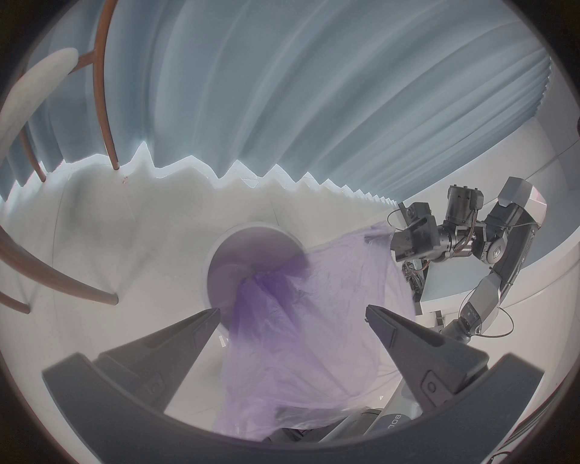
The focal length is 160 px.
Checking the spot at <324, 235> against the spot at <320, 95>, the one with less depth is the spot at <320, 95>.
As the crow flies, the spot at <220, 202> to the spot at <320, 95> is 18.5 inches.
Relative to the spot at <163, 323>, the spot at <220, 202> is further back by 9.1 inches.
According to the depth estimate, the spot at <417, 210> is 10.5 inches from the camera.
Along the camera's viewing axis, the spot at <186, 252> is 15.8 inches out.
